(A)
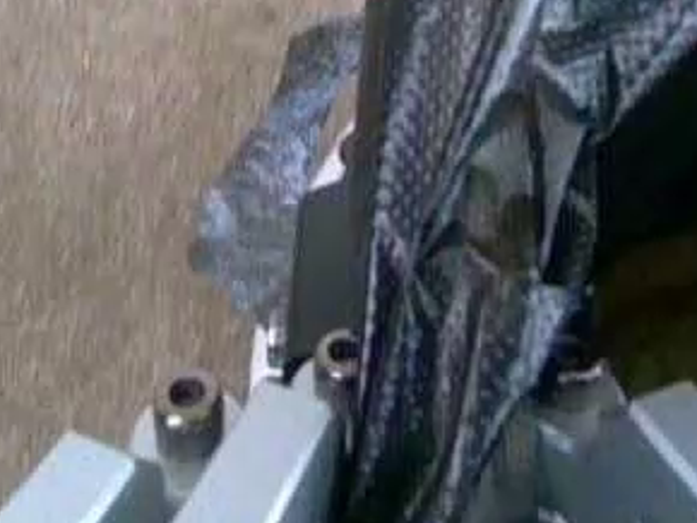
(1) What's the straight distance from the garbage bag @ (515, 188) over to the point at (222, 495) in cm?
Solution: 4.2
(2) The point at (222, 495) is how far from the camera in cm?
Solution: 7.7
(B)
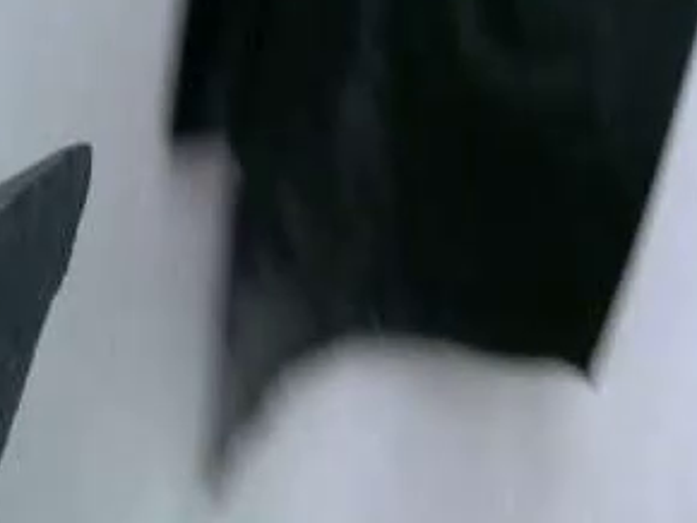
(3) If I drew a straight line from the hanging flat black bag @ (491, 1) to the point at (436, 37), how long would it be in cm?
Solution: 3.2
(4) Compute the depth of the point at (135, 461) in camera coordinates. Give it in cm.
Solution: 44.3
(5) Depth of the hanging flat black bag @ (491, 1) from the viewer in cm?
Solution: 39.9
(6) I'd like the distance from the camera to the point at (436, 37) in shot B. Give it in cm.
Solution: 39.7
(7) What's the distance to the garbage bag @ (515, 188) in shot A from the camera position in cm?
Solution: 9.1
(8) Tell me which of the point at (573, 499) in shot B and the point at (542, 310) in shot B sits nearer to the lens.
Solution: point at (542, 310) in shot B
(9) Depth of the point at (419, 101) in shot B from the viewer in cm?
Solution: 41.2
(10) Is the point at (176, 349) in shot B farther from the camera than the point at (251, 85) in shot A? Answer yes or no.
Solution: yes
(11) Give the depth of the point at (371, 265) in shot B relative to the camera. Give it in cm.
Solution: 44.0
